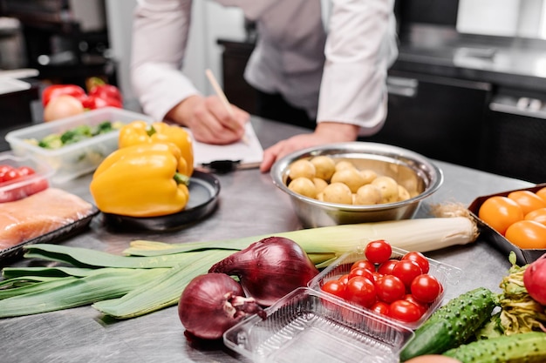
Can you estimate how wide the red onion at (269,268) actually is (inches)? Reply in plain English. I'd estimate 2.8 inches.
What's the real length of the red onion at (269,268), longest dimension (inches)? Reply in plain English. About 4.4 inches.
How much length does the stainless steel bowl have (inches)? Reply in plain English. It measures roughly 8.2 inches.
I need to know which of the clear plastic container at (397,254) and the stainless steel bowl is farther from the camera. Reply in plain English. That would be the stainless steel bowl.
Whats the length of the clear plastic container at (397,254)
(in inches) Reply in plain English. close to 6.0 inches
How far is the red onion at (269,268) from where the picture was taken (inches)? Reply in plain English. I'd say 33.2 inches.
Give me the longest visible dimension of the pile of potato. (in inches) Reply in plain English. Maybe 6.2 inches.
